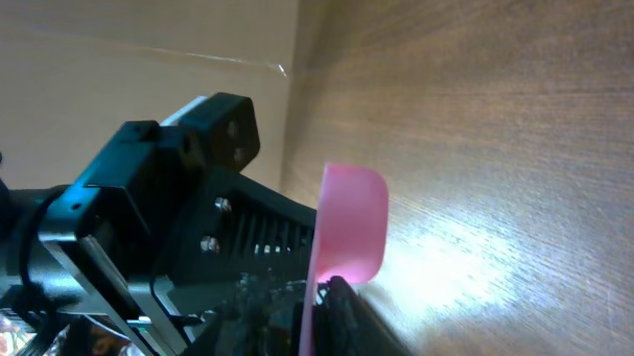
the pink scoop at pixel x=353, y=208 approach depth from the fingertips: 2.3 centimetres
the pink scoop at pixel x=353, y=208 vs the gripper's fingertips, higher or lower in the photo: Higher
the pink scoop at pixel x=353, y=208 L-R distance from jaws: Right by 1.8 centimetres
